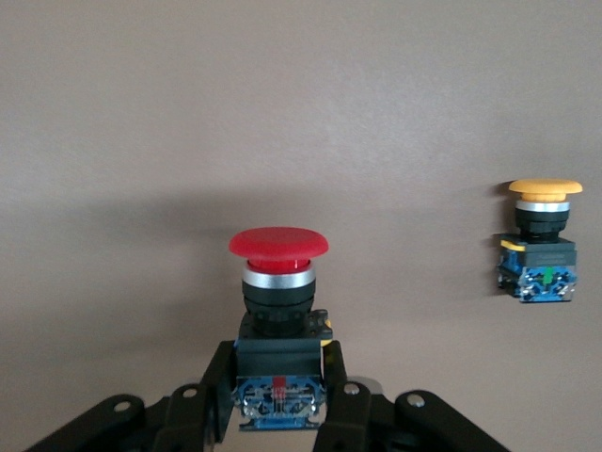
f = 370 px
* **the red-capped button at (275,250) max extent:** 3.6cm
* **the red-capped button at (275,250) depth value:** 12.9cm
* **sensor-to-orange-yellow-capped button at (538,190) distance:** 21.9cm
